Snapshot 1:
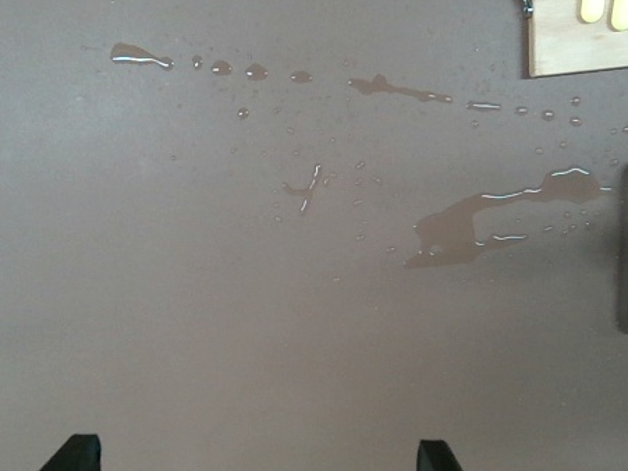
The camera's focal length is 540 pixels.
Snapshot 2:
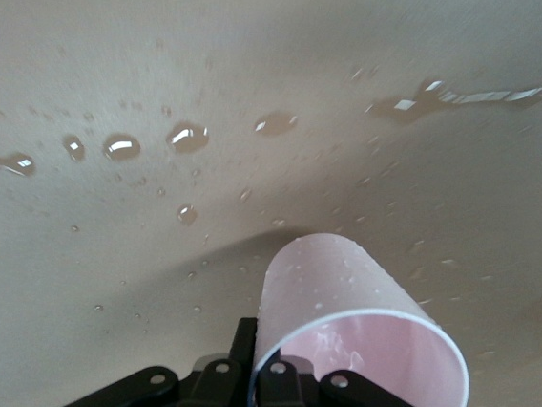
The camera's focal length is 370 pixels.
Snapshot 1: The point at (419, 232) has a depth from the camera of 24.0in.
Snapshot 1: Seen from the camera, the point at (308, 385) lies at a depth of 25.2in.
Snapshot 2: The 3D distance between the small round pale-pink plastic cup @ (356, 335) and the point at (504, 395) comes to 6.3in.
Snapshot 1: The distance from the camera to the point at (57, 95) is 22.1in.
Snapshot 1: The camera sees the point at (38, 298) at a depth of 23.7in.
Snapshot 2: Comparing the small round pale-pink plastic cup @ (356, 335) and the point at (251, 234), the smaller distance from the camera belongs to the small round pale-pink plastic cup @ (356, 335).
